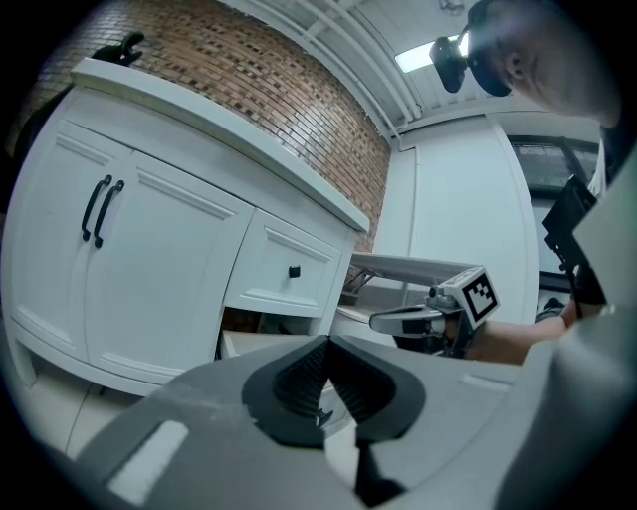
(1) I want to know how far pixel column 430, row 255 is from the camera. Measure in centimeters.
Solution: 104.1 centimeters
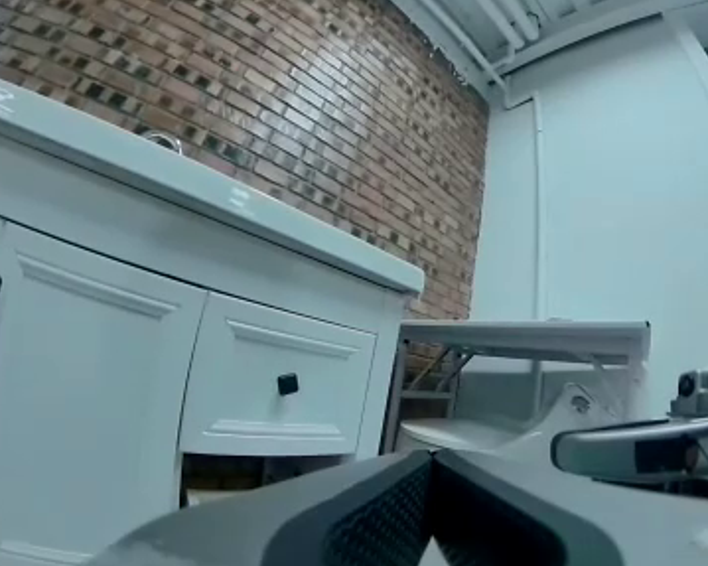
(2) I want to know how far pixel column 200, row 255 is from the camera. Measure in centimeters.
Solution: 40.6 centimeters
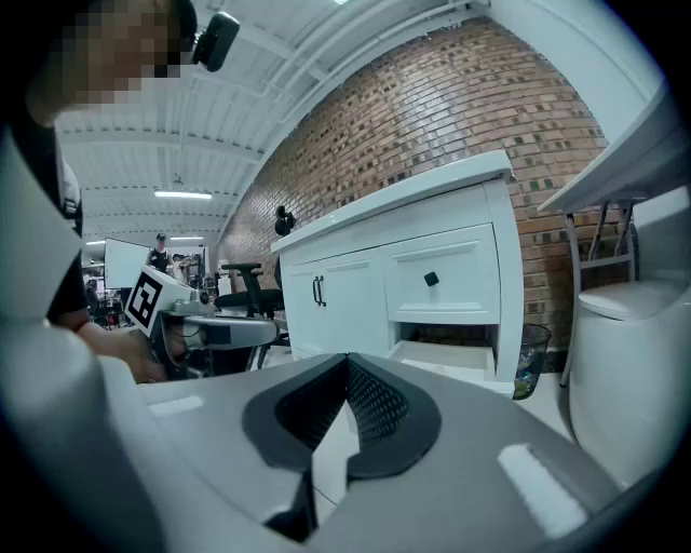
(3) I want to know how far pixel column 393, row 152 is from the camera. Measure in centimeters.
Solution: 84.4 centimeters
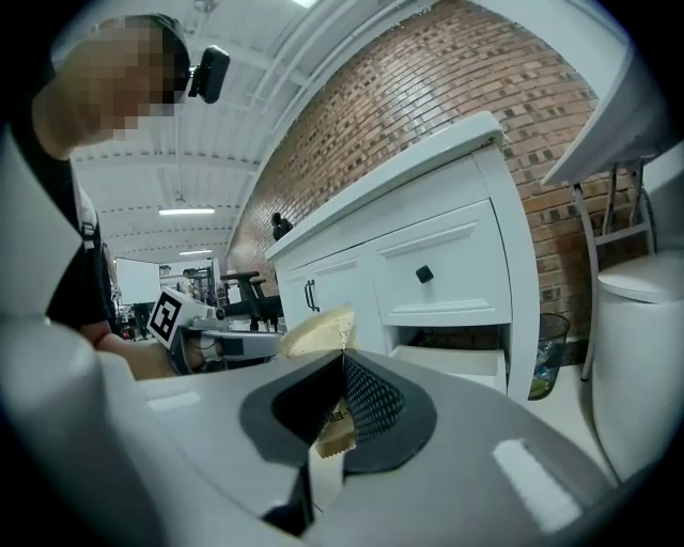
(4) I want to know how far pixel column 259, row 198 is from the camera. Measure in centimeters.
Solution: 230.9 centimeters
